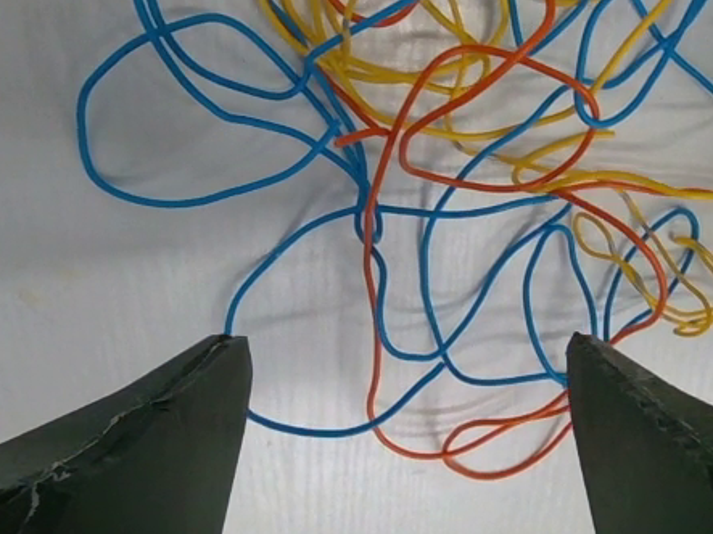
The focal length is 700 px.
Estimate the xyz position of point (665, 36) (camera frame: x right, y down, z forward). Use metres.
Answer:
(0.087, -0.066, 0.190)

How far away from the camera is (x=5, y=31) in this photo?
155mm

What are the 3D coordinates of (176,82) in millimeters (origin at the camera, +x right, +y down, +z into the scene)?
(-43, -44, 167)

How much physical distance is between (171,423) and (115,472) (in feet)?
0.062

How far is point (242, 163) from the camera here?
179mm

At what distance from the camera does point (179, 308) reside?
192 millimetres

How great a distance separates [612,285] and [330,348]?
0.308 ft

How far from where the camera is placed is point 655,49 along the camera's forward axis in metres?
0.191

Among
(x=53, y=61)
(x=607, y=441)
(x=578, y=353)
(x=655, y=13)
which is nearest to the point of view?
(x=607, y=441)

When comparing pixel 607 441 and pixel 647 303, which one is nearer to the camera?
pixel 607 441

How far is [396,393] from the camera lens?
0.725ft

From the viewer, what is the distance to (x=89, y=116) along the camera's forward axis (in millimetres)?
166

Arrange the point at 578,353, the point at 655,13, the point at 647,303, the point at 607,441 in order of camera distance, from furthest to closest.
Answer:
the point at 647,303, the point at 655,13, the point at 578,353, the point at 607,441

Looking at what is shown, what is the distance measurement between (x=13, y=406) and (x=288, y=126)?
0.344 feet

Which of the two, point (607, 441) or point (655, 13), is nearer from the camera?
point (607, 441)

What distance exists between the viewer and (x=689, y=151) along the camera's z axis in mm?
208

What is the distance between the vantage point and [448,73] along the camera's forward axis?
0.181 meters

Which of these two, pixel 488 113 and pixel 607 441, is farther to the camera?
pixel 488 113

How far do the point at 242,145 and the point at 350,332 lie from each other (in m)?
0.064

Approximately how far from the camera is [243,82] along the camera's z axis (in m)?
0.170

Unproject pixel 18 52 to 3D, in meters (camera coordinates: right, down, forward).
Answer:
(-0.074, -0.047, 0.157)

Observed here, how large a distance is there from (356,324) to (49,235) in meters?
0.085

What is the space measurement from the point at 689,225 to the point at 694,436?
0.154 meters
